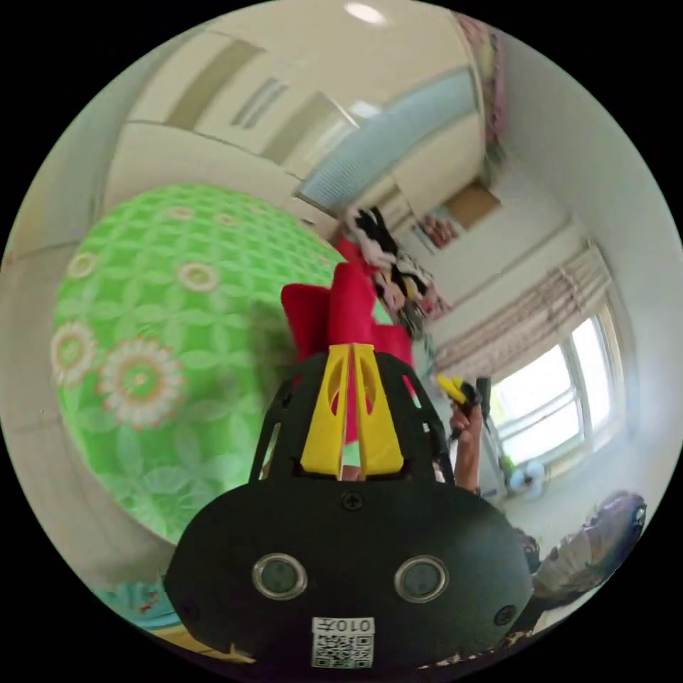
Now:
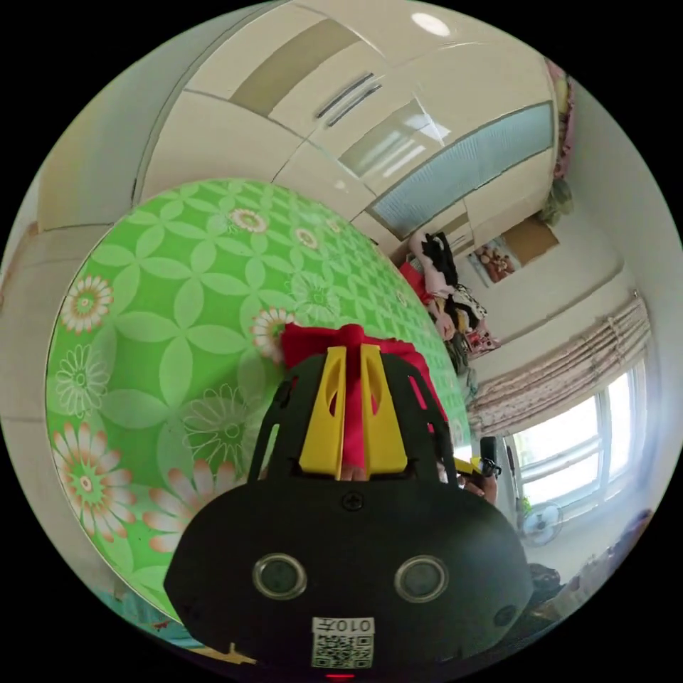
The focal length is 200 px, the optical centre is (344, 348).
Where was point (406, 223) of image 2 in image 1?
[338, 202]
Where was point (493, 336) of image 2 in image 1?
[445, 300]
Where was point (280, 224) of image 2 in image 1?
[203, 213]
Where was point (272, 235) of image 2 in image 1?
[195, 221]
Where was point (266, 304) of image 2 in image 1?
[185, 261]
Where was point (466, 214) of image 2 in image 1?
[397, 186]
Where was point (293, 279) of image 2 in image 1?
[207, 247]
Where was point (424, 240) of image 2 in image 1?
[357, 216]
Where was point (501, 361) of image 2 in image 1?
[456, 322]
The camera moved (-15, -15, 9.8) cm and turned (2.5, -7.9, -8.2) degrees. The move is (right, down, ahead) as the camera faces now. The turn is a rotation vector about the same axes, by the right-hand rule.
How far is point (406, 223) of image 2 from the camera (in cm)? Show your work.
In image 1: (338, 202)
Lens distortion: too large to triangulate
Depth ~ 114.0 cm
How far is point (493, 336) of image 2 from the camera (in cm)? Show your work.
In image 1: (445, 300)
Lens distortion: too large to triangulate
Depth ~ 195.1 cm
